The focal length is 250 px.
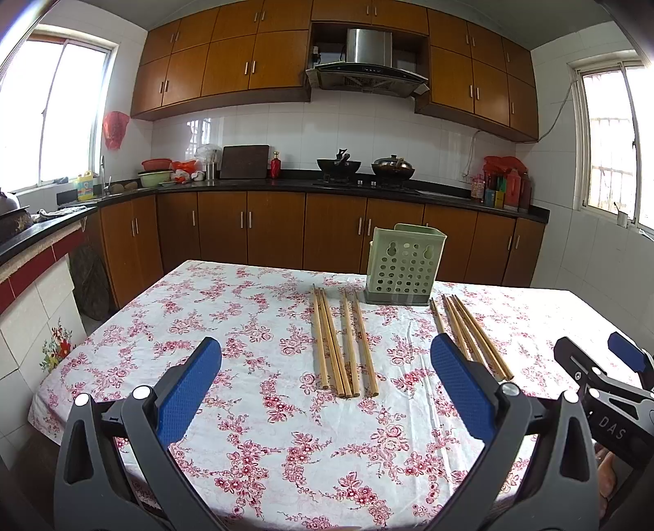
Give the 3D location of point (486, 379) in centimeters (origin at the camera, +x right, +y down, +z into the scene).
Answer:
(5.6, 4.0, 6.9)

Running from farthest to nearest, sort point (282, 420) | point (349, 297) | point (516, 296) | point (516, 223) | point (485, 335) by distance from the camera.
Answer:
1. point (516, 223)
2. point (516, 296)
3. point (349, 297)
4. point (485, 335)
5. point (282, 420)

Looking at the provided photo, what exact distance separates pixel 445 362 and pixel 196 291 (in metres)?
0.457

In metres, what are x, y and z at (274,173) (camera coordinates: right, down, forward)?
(-0.413, -0.733, 1.896)

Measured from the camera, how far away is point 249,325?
0.364 meters

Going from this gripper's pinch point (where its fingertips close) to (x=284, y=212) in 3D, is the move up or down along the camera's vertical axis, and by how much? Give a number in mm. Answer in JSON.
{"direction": "up", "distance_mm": 363}

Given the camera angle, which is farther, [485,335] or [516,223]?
[516,223]

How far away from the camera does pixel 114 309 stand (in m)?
1.170

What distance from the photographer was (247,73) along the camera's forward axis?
4.460 ft

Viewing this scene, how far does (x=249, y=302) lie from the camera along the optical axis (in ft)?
1.408

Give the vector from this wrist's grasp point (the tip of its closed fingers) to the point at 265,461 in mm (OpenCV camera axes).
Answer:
(-53, 137, 36)

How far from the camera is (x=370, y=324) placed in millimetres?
394

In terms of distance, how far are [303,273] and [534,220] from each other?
1940mm

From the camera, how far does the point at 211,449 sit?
0.544 ft

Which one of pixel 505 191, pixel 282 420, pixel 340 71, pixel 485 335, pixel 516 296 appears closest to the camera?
pixel 282 420

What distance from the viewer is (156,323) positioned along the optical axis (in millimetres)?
322

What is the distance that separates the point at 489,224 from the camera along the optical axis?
4.887ft

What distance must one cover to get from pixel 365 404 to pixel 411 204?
1.439 m

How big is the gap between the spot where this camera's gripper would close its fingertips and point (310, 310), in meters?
0.297

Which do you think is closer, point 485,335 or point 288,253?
point 485,335

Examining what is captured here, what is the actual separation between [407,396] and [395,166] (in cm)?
160.0

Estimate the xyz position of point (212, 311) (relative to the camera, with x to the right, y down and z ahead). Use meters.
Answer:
(-0.189, 0.076, 0.385)

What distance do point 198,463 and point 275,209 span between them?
148.2 cm

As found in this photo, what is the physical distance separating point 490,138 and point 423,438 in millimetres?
2508

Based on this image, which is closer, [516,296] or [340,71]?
[516,296]

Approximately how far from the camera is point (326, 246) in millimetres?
1599

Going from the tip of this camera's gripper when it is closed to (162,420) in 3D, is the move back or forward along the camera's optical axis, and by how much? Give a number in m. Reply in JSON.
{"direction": "back", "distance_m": 0.075}
